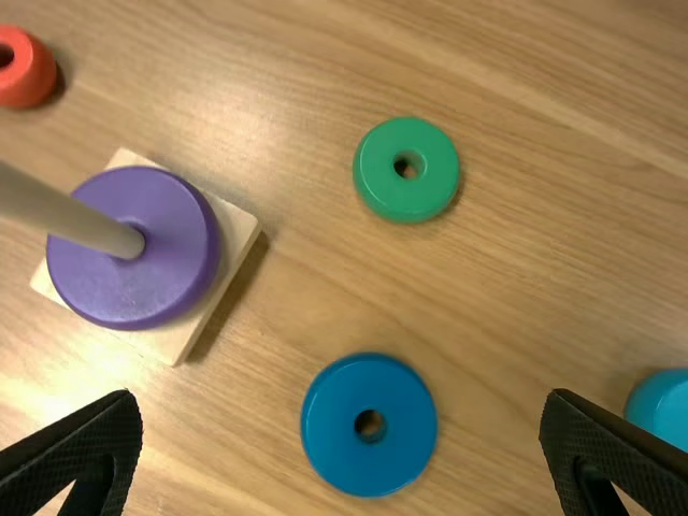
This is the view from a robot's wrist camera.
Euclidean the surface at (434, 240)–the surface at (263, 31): 163 mm.
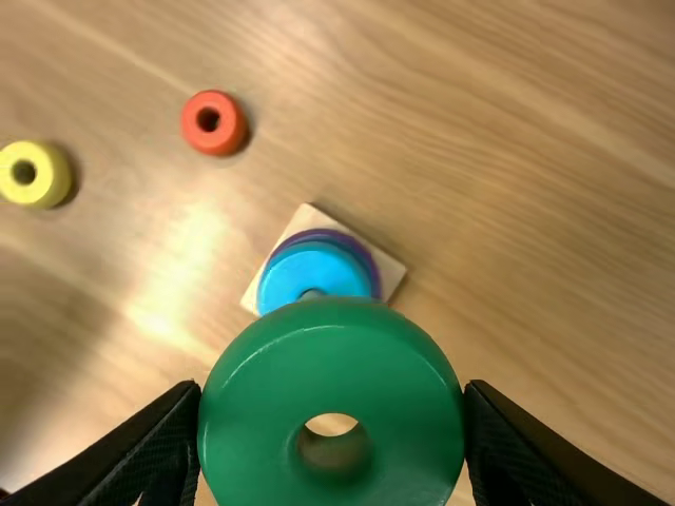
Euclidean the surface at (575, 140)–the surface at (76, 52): 361 mm.
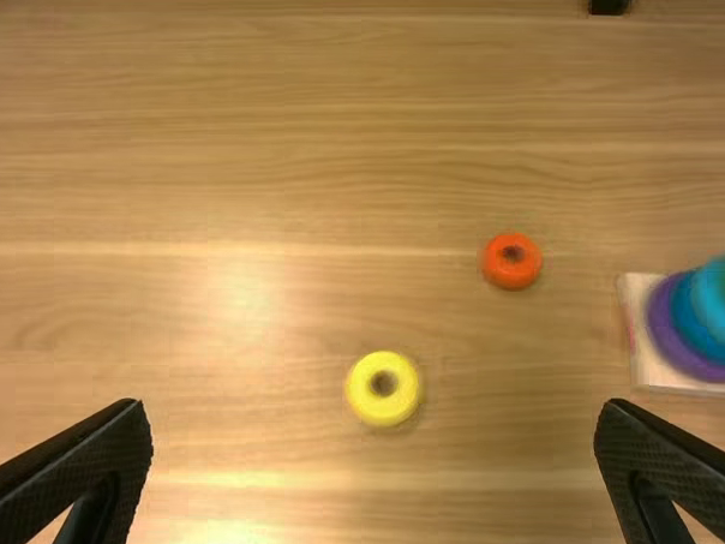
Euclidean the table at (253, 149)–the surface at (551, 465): 336 mm.
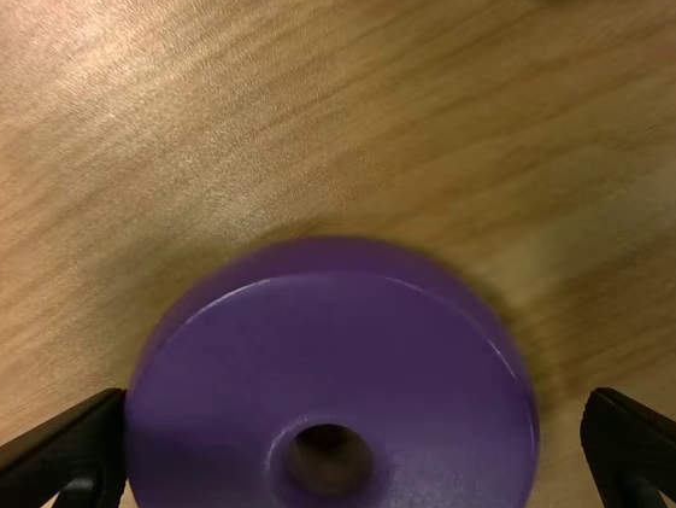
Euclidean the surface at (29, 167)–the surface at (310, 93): 56 mm.
